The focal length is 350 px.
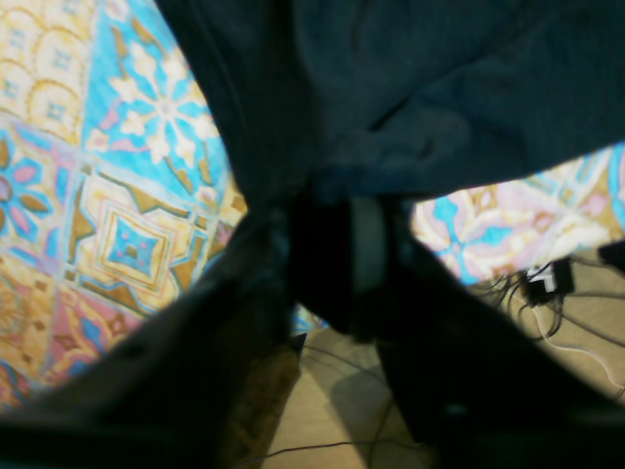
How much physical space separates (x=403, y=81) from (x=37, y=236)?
0.793ft

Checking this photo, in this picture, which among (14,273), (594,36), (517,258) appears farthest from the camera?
(14,273)

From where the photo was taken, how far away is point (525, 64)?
15.1 centimetres

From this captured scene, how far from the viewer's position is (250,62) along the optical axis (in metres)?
0.171

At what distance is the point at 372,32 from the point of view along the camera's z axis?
158 mm

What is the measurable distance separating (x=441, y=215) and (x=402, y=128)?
0.053 meters

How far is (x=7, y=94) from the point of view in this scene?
212mm

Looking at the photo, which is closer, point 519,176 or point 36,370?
point 519,176

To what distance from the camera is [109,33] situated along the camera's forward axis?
191 millimetres

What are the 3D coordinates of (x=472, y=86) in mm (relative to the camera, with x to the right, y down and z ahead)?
(74, -68, 158)

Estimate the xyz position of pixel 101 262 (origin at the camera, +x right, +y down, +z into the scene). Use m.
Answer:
(-0.133, 0.018, 0.234)

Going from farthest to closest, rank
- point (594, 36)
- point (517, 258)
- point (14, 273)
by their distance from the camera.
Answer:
point (14, 273)
point (517, 258)
point (594, 36)

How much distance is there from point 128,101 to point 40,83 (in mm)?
52

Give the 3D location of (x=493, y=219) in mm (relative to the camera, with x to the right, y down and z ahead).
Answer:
(98, -8, 184)

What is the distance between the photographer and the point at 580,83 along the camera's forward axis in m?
0.149

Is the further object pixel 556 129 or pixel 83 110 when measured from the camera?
pixel 83 110

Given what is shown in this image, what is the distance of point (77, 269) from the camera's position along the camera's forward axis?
0.784 ft

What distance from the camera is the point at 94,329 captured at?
0.826 feet

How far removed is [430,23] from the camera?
6.05 inches

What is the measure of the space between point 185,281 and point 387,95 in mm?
161

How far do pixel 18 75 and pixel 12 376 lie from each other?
8.64 inches

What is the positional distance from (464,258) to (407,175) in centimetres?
6.4
